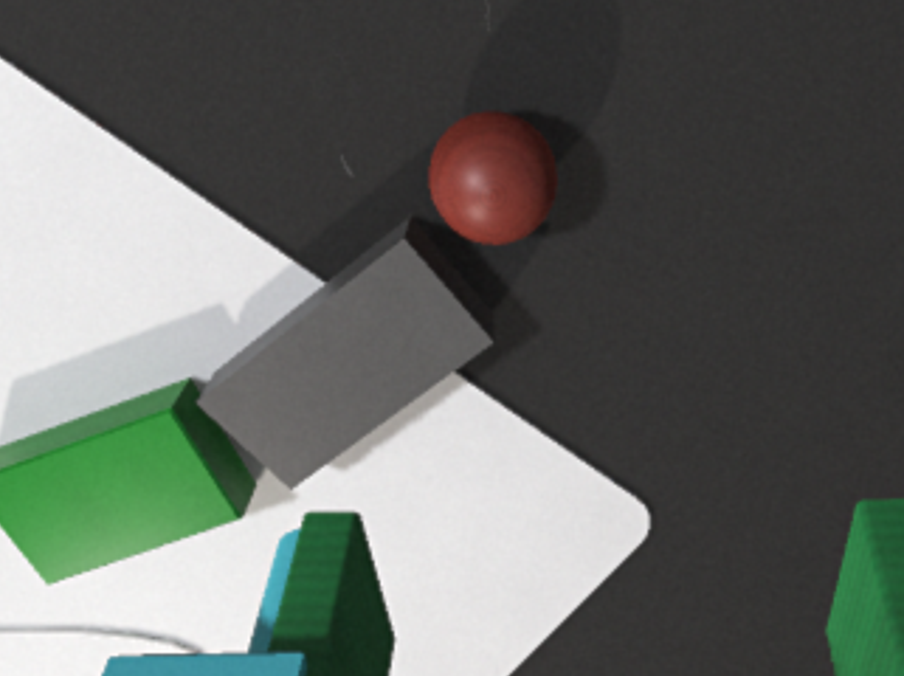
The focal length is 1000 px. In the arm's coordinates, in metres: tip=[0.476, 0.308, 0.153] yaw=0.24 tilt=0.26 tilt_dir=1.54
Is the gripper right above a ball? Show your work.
Ball: pixel (494, 178)
Where the gripper would land: (550, 159)
Error right in the picture ≈ -0.017 m
Error up in the picture ≈ -0.001 m
Picture right, in the arm's axes = (cos(yaw), sin(yaw)) = (cos(0.24), sin(0.24)) = (0.971, 0.238)
Picture up, in the arm's axes = (-sin(yaw), cos(yaw)) = (-0.238, 0.971)
Move = error right * picture right + error up * picture up = -0.017 * (0.971, 0.238) + (-0.001) * (-0.238, 0.971) = (-0.016, -0.005) m
Target = tip + move = (0.476, 0.308) + (-0.016, -0.005) = (0.460, 0.303) m
Length of the move = sqrt((-0.016)^2 + (-0.005)^2) = 0.017 m
Lined up (within 0.02 m)? 0.017 < 0.02, so yes
